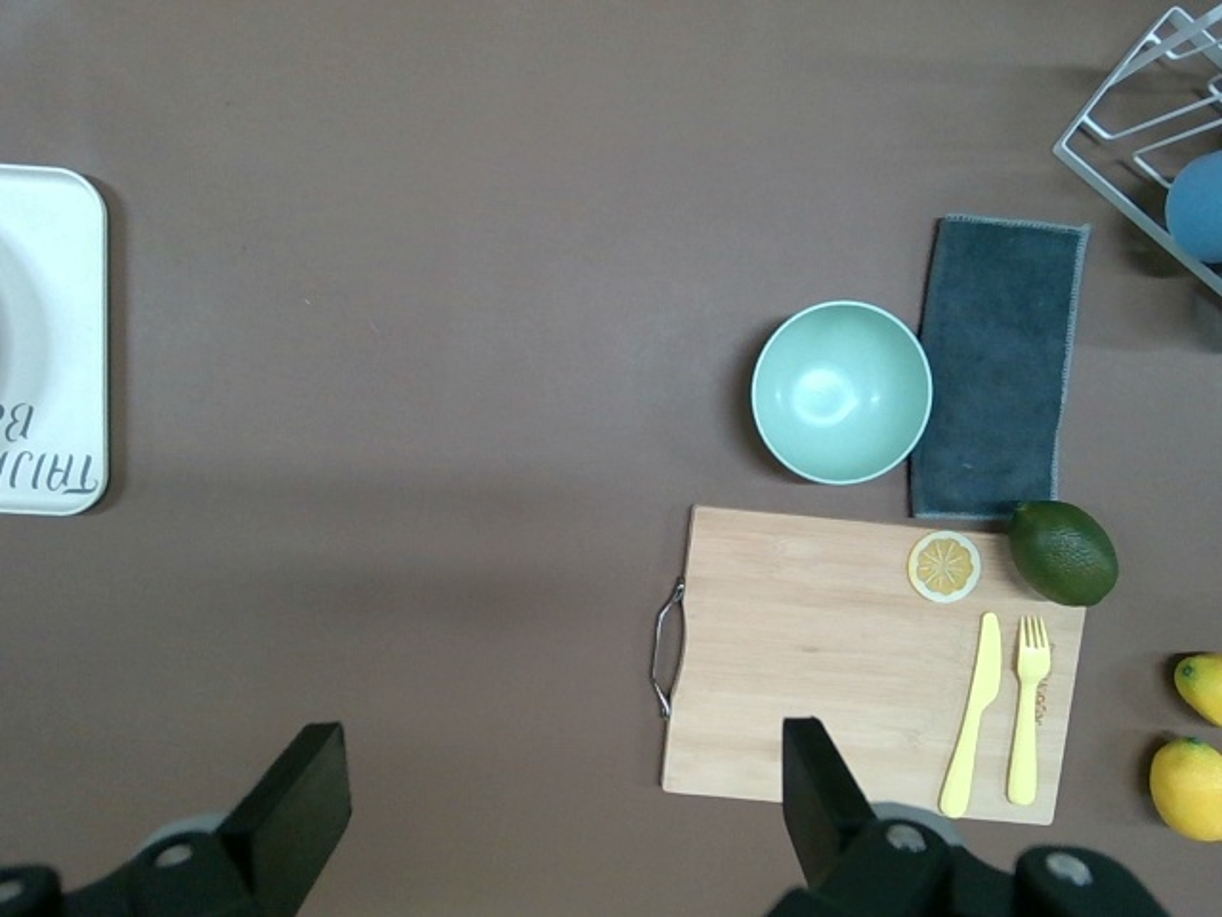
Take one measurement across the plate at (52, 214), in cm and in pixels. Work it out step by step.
Real size ≈ 26.6 cm
Edges: (54, 169), (54, 514)
Size in pixels = 514 − 169 = 345 px
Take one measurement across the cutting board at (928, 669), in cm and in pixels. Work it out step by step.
Real size ≈ 32.0 cm
Edges: (685, 648), (1073, 682)
Size in pixels = √((1073 − 685)² + (682 − 648)²) = 389 px
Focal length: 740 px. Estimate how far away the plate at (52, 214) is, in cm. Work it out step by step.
Distance = focal length × real size ÷ size in pixels = 740 × 26.6 ÷ 345 = 57.1 cm
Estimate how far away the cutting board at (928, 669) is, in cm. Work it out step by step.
Distance = focal length × real size ÷ size in pixels = 740 × 32.0 ÷ 389 = 60.9 cm
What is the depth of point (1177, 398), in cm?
58.8
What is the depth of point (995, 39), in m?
0.564
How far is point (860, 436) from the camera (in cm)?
56.7
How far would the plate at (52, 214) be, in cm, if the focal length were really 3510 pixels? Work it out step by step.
Distance = focal length × real size ÷ size in pixels = 3510 × 26.6 ÷ 345 = 270.6 cm
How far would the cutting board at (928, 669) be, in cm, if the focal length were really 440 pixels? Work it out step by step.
Distance = focal length × real size ÷ size in pixels = 440 × 32.0 ÷ 389 = 36.2 cm
